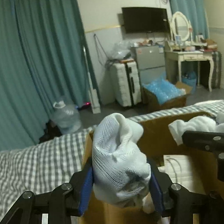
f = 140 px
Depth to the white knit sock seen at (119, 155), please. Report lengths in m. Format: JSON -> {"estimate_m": 0.098}
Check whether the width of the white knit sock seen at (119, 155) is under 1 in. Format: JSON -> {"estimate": false}
